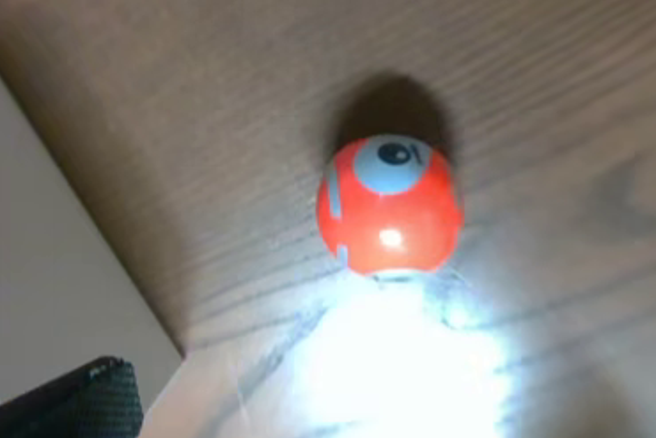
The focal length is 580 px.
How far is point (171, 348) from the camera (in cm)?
27.6
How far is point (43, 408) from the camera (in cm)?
7.6
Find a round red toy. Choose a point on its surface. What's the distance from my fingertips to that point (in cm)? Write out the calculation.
Where the fingertips would meet: at (401, 411), depth ~ 9.5 cm
Round red toy: at (390, 213), depth ~ 20.8 cm
Forward = object depth - fingertip depth = 20.8 - 9.5 = 11.3 cm
Right of the fingertips ~ -0.4 cm
Down from the fingertips ~ -3.0 cm
Total distance = sqrt(forward**2 + right**2 + down**2) = sqrt(11.3**2 + (-0.4)**2 + (-3.0)**2) = 11.7 cm
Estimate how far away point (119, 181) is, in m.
0.26
